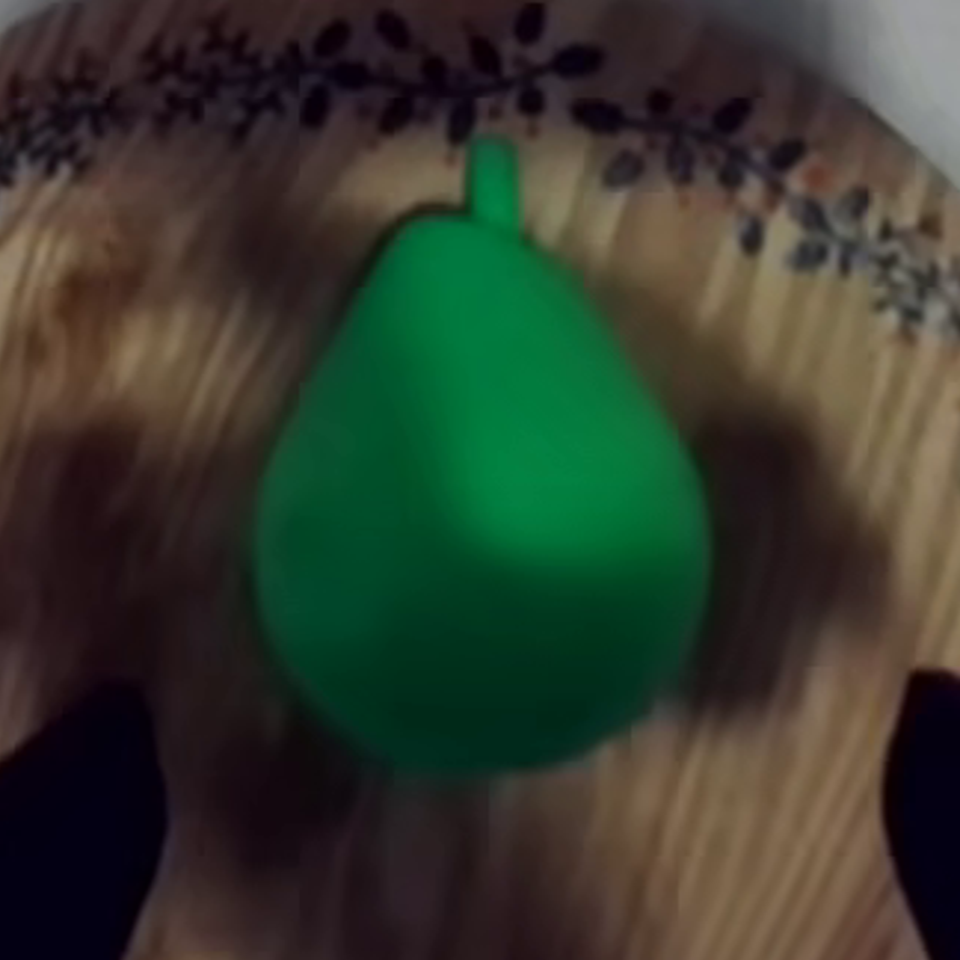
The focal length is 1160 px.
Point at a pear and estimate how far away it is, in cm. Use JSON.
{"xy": [484, 511], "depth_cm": 13.8}
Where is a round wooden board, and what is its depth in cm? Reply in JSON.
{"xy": [48, 291], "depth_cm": 18.3}
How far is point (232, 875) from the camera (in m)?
0.20
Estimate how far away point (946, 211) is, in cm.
18.3
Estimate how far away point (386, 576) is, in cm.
13.8
